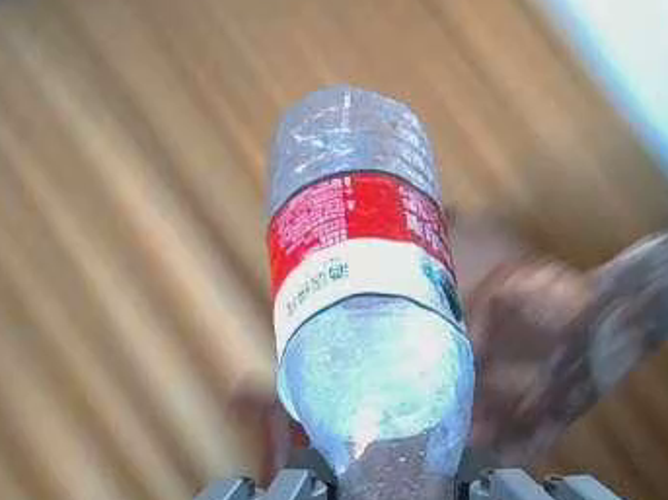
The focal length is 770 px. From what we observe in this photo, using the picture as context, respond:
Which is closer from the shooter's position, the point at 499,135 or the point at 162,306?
the point at 162,306

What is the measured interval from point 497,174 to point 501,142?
0.300 ft

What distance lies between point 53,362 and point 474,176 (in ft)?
3.743

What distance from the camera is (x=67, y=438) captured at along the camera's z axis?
1577mm

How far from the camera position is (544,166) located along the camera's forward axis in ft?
6.885

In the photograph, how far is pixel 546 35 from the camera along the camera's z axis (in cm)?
219.6

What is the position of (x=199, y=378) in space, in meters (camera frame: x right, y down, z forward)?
(-0.295, 0.283, 1.681)

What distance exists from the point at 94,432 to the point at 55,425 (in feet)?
0.260

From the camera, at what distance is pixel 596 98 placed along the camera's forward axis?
7.162 feet

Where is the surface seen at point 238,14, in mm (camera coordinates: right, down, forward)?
(-239, -591, 1959)

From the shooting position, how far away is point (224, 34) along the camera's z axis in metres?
1.938

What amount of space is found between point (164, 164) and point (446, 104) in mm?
774

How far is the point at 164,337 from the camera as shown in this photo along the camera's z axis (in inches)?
66.35

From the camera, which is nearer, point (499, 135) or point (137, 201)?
point (137, 201)

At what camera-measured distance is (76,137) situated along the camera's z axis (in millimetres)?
1758

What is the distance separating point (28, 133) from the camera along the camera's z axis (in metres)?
1.729

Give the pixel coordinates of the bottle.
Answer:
(365, 290)
